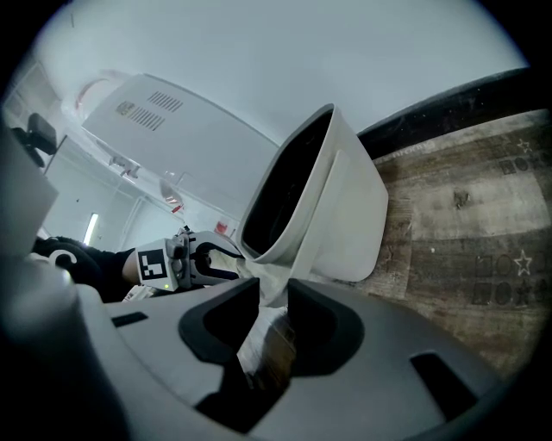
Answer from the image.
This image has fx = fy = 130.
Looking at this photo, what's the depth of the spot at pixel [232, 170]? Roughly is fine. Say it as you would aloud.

three hundred forty-five millimetres

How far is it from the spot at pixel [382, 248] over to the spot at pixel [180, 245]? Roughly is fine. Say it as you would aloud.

three hundred eighty-two millimetres

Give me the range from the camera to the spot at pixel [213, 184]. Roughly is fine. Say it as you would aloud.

three hundred nineteen millimetres

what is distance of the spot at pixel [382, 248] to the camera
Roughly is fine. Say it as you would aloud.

two hundred eleven millimetres

